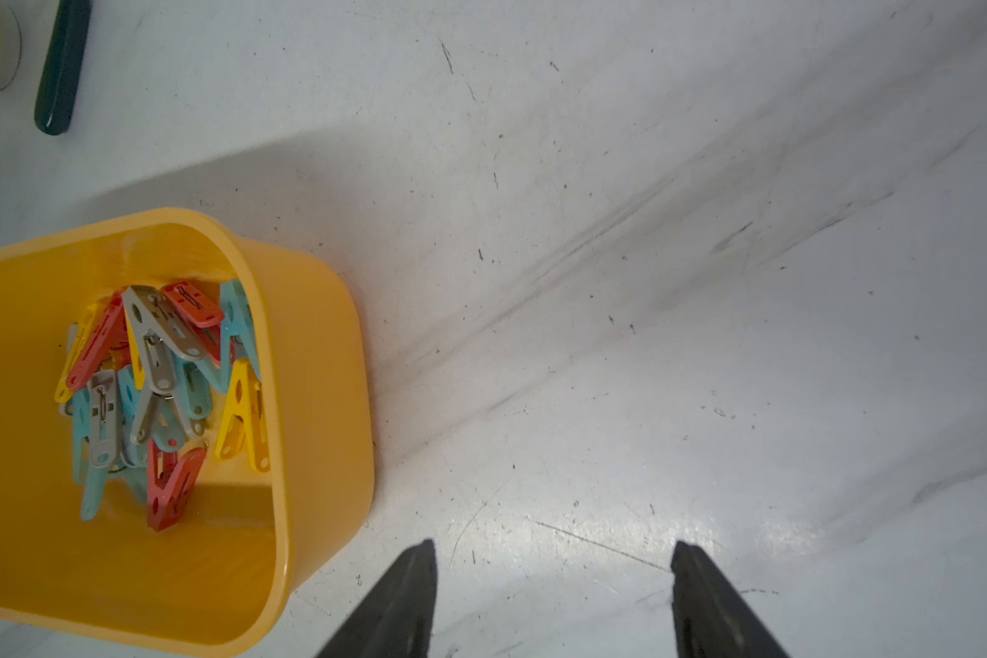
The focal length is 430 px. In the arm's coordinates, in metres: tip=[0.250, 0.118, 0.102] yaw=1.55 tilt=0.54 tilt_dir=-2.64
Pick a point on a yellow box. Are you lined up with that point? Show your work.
Yellow box: pixel (186, 589)
Going straight down, the gripper lands at: (619, 454)
Offset right in the picture ≈ -0.205 m
Offset up in the picture ≈ -0.070 m
Picture right, in the arm's axes = (cos(yaw), sin(yaw)) = (cos(1.55), sin(1.55)) = (0.021, 1.000)
Picture up, in the arm's axes = (-sin(yaw), cos(yaw)) = (-1.000, 0.021)
Move = offset right · picture right + offset up · picture up = -0.205 · (0.021, 1.000) + (-0.070) · (-1.000, 0.021) = (0.066, -0.206) m
Goal = tip + move = (0.250, 0.118) + (0.066, -0.206) = (0.316, -0.088) m
Distance to move = √(0.066² + (-0.206)²) = 0.216 m
Lined up (within 0.02 m)? 0.216 ≥ 0.02, so no
